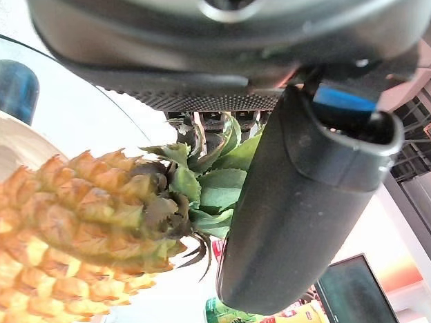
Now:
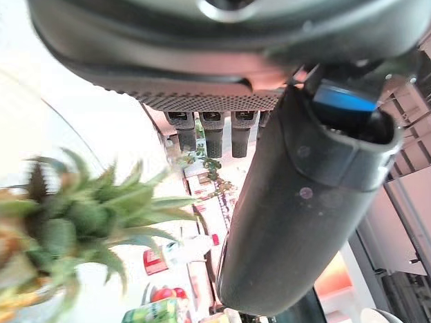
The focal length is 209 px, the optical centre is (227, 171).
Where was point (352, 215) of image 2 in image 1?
on the gripper
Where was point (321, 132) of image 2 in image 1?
on the gripper
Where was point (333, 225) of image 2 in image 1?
on the gripper
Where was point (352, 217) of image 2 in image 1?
on the gripper
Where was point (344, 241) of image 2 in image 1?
on the gripper
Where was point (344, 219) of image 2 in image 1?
on the gripper
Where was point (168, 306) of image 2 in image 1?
hidden
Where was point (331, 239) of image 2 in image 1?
on the gripper
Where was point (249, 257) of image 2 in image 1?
on the gripper
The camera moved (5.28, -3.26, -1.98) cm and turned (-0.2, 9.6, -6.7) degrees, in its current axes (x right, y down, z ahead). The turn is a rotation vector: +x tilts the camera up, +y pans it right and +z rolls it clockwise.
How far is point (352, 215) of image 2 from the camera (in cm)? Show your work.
Match in image 1: it moves with the camera, so can't triangulate
Depth ~ 6.2 cm
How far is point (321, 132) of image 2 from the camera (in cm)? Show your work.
Match in image 1: it moves with the camera, so can't triangulate
Depth ~ 5.1 cm
